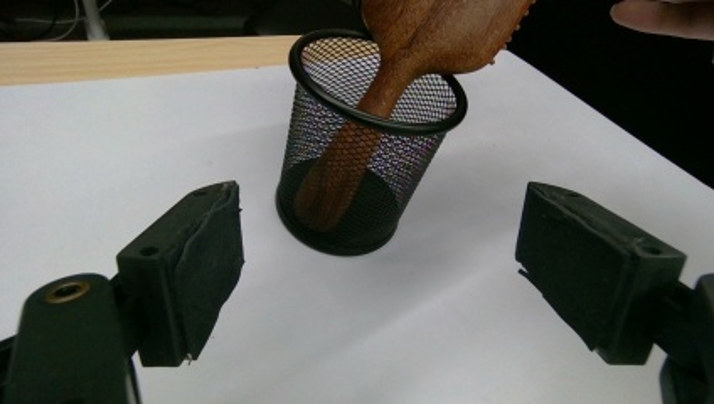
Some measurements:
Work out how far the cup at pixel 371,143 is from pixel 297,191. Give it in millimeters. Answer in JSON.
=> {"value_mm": 62}
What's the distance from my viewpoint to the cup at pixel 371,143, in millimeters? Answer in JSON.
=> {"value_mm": 159}
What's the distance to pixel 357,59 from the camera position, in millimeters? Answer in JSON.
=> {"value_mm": 210}
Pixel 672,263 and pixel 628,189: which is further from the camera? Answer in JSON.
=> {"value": "pixel 628,189"}
